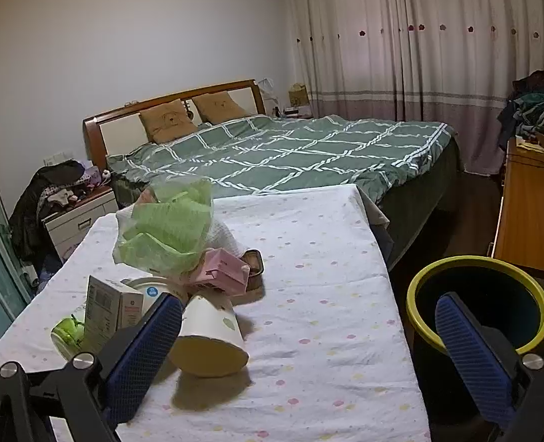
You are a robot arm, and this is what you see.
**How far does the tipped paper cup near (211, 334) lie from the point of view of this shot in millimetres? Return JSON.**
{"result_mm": 282}

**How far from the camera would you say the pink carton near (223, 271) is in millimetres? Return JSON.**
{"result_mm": 341}

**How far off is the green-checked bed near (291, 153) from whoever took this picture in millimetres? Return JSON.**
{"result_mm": 1778}

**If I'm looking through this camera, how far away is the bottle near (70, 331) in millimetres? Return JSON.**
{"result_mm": 302}

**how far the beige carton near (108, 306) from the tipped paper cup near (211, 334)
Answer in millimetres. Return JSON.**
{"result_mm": 114}

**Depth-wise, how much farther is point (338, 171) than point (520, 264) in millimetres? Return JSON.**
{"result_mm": 744}

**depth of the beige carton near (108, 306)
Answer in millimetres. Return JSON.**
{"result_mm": 281}

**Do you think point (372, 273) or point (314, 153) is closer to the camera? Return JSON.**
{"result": "point (372, 273)"}

